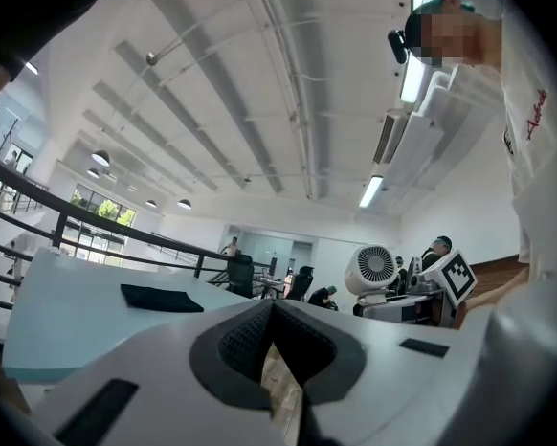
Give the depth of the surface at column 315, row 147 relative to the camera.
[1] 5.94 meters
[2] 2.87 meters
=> [2] 2.87 meters
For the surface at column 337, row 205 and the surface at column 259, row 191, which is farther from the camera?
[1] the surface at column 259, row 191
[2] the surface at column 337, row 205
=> [1] the surface at column 259, row 191
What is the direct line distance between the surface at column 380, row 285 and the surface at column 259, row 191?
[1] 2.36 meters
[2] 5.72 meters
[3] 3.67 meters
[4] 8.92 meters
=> [2] 5.72 meters
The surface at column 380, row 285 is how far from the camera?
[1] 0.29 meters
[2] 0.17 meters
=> [2] 0.17 meters
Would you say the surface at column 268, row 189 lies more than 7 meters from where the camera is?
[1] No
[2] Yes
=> [1] No
